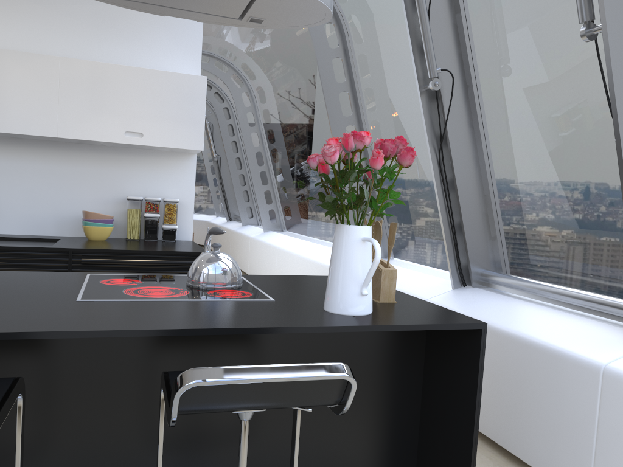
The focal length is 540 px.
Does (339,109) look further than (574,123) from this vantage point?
Yes

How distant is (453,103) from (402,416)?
201 centimetres

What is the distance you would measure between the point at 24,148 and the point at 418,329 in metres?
3.22

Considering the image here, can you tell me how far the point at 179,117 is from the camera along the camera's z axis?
12.2 ft

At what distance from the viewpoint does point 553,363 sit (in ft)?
7.82

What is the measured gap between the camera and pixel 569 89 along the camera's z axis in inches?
103

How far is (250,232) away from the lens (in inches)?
338

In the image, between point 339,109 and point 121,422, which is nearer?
point 121,422

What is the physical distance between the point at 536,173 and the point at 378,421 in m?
1.73

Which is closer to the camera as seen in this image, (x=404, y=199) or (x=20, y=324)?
(x=20, y=324)

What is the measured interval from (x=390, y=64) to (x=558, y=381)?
268 cm

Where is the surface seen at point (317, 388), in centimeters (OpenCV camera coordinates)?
(1, 35, 121)

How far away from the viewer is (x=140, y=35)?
3.91 metres

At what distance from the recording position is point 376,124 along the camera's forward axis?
4.58m

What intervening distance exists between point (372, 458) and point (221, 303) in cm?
83

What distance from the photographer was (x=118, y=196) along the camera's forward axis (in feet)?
12.9

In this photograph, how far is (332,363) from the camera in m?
1.19

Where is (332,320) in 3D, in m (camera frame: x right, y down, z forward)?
(0.06, 0.26, 1.63)

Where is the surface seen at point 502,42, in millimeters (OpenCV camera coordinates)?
(1049, -1049, 2966)

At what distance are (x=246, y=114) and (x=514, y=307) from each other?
231 inches

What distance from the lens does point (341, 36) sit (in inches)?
185

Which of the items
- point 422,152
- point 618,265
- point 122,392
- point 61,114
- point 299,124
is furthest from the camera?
point 299,124

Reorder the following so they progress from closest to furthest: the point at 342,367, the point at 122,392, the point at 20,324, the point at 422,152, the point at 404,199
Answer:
the point at 342,367, the point at 20,324, the point at 122,392, the point at 422,152, the point at 404,199
